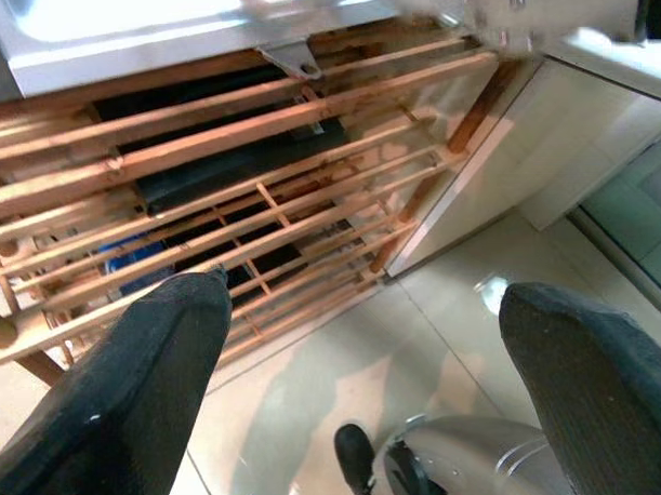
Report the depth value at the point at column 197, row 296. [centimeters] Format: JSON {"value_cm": 7.9}
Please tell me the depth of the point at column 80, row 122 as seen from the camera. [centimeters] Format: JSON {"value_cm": 29.2}
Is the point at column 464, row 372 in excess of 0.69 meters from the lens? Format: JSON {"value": true}
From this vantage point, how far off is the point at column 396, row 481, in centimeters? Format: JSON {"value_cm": 49.2}
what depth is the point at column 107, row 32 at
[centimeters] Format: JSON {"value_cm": 25.7}
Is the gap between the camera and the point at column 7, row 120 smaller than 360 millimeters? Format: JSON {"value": true}
